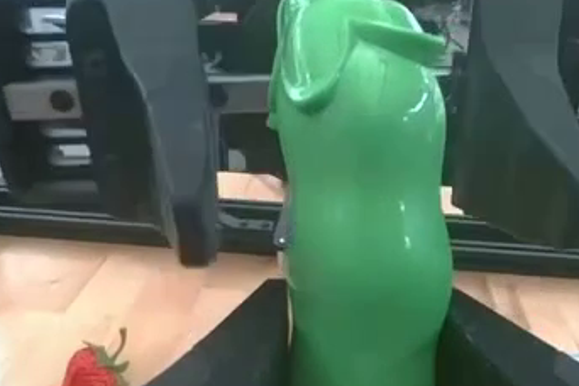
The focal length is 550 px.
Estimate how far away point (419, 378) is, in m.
0.086
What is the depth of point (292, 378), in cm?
8.8
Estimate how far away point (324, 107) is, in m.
0.076
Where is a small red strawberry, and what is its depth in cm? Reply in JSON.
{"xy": [95, 383], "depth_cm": 32.3}
